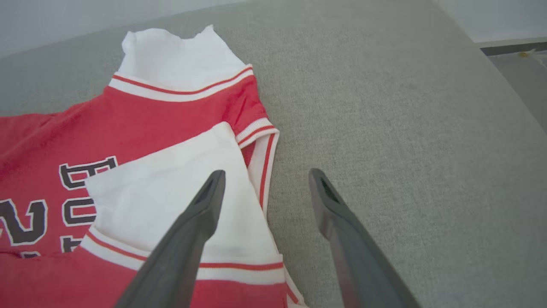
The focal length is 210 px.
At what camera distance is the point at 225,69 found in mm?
228

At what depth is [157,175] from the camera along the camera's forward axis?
0.597 feet

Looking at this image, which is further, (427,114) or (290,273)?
(427,114)

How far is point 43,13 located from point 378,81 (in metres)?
0.692

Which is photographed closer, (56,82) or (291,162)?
(291,162)

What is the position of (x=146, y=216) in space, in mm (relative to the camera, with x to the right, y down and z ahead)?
(-102, 52, 168)

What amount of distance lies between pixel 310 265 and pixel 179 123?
171mm

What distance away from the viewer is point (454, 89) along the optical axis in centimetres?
22.1

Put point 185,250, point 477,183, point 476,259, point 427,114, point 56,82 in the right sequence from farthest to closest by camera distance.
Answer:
point 56,82, point 427,114, point 477,183, point 476,259, point 185,250

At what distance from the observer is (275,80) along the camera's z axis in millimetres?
232

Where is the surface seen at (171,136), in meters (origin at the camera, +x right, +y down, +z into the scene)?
(-0.096, -0.015, 0.199)

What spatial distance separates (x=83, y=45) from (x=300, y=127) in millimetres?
361

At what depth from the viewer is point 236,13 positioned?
12.22 inches

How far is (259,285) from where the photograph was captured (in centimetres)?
13.9

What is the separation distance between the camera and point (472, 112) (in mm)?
206

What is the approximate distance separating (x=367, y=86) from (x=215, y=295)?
0.234 m

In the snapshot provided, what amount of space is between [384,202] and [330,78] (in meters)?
0.138

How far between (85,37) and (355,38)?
0.416 meters

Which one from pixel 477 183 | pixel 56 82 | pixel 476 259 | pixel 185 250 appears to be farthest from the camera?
pixel 56 82

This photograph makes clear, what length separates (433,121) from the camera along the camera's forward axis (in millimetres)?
202

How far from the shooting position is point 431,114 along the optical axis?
0.674ft

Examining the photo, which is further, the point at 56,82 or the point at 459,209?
the point at 56,82

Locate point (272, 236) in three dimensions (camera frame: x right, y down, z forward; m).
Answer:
(0.000, 0.061, 0.152)
